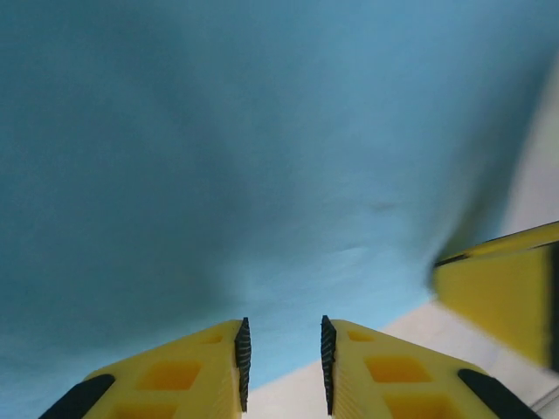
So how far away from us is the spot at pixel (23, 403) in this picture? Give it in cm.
11.0cm
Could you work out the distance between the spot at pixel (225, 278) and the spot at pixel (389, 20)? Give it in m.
0.117m
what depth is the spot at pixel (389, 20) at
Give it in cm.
12.9cm
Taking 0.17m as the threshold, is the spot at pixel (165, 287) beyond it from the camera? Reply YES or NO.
NO
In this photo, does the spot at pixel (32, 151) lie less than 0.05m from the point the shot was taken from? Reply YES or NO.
NO
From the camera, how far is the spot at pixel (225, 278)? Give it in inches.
5.3in
